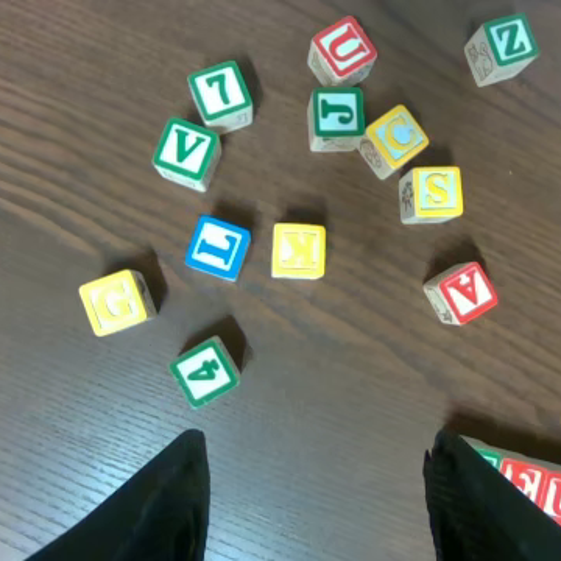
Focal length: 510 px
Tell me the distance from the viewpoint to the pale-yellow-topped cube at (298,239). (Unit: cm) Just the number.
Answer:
29.4
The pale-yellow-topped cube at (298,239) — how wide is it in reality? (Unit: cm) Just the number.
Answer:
3.0
